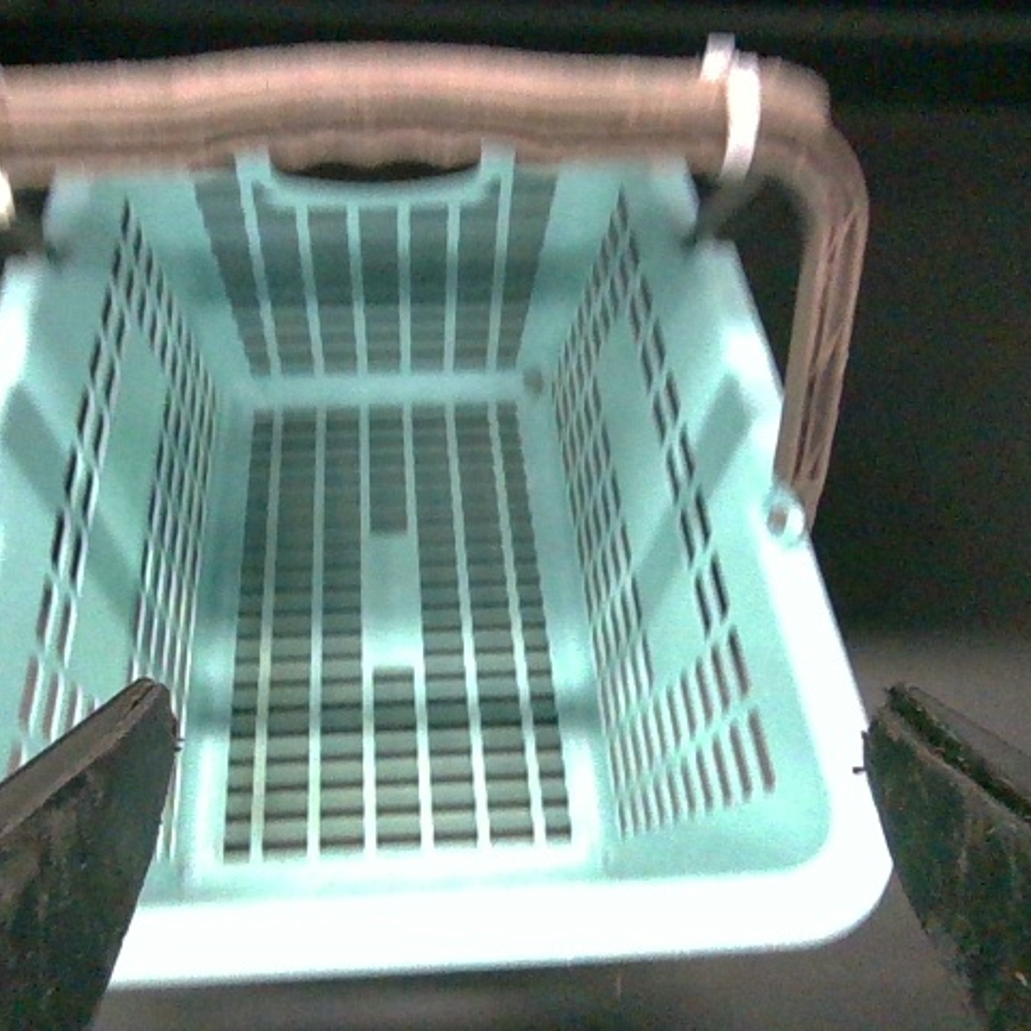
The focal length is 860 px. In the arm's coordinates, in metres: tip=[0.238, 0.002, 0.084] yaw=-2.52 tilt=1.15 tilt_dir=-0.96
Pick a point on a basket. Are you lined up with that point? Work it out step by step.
Basket: pixel (394, 559)
Spot straight below the gripper: (441, 939)
Offset right in the image ~ -0.019 m
Offset up in the image ~ 0.225 m
Image right, in the arm's axes = (cos(yaw), sin(yaw)) = (cos(-2.52), sin(-2.52)) = (-0.813, -0.582)
Image up, in the arm's axes = (-sin(yaw), cos(yaw)) = (0.582, -0.813)
Move = offset right * image right + offset up * image up = -0.019 * (-0.813, -0.582) + 0.225 * (0.582, -0.813) = (0.146, -0.172) m
Goal = tip + move = (0.238, 0.002) + (0.146, -0.172) = (0.384, -0.170) m
Distance to move = sqrt(0.146**2 + (-0.172)**2) = 0.226 m
Lined up (within 0.02 m)? 0.226 >= 0.02, so no
